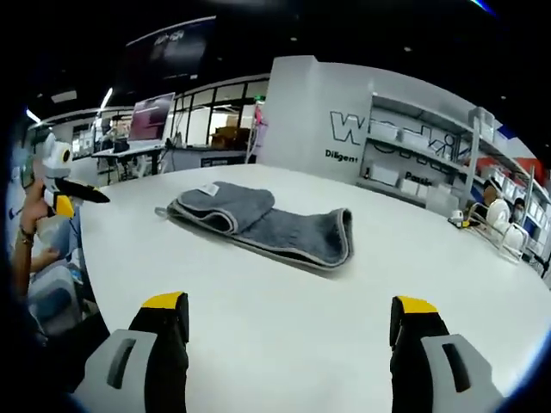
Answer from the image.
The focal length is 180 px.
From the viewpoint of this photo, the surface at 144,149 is 52.1 cm away.
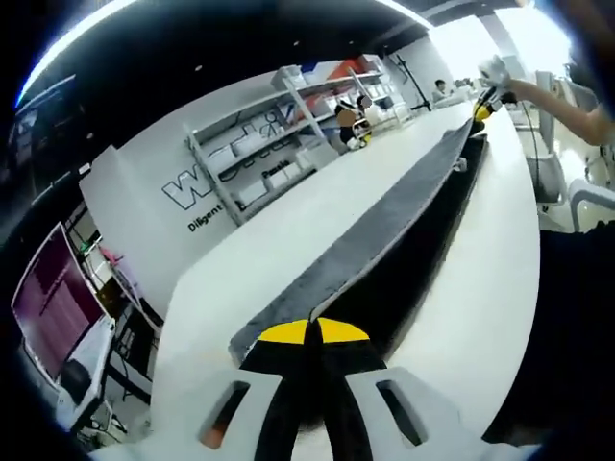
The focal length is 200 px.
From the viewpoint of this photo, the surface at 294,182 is 285.1 cm away.
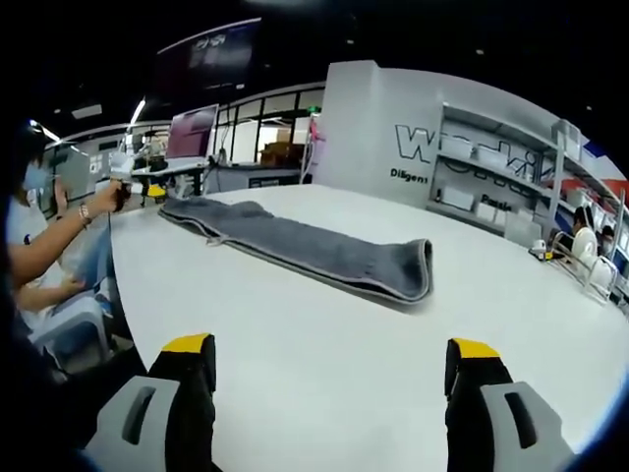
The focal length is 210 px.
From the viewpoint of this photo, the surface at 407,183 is 253.8 cm away.
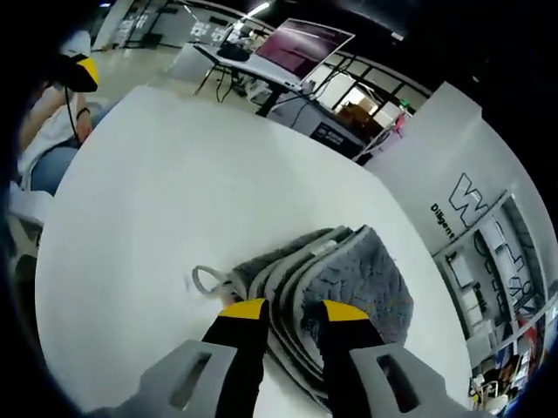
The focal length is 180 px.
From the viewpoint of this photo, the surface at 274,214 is 24.2 cm away.
